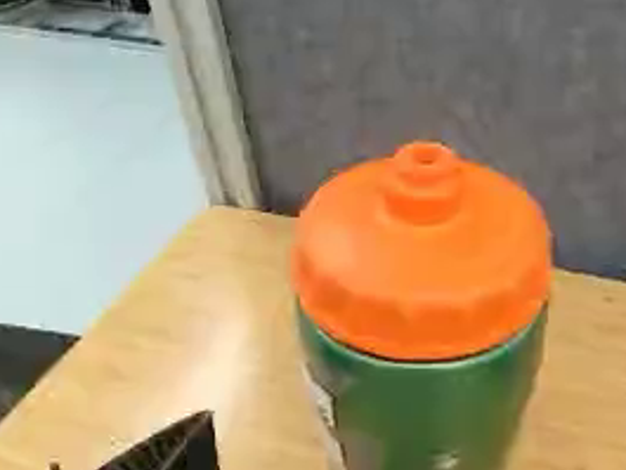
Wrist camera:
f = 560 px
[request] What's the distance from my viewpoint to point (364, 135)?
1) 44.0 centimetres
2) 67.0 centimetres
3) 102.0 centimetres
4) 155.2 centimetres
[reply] 1)
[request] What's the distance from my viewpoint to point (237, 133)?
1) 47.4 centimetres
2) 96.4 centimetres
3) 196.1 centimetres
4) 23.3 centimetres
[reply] 1)
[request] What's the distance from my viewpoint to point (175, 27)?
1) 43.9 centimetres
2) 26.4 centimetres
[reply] 1)
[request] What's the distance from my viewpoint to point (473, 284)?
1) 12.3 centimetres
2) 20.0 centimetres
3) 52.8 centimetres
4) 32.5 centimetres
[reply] 1)
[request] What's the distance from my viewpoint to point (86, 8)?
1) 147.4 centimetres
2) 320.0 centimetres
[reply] 2)
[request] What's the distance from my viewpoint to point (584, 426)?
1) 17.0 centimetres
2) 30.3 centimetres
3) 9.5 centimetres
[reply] 2)
